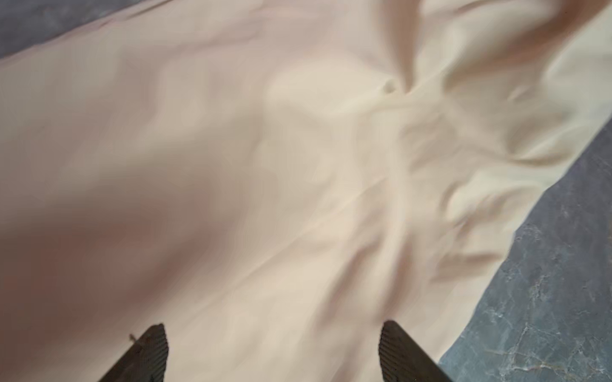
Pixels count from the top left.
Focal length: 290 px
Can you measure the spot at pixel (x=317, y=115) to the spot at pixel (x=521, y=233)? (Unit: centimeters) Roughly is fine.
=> approx. 21 cm
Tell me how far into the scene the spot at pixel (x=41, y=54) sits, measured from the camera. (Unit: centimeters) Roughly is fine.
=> approx. 16 cm
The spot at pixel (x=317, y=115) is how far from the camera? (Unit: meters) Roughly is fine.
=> approx. 0.21 m
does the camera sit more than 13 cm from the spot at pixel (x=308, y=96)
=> yes
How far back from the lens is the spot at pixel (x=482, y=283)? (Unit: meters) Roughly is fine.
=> approx. 0.25 m
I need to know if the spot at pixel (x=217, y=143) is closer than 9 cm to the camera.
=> no
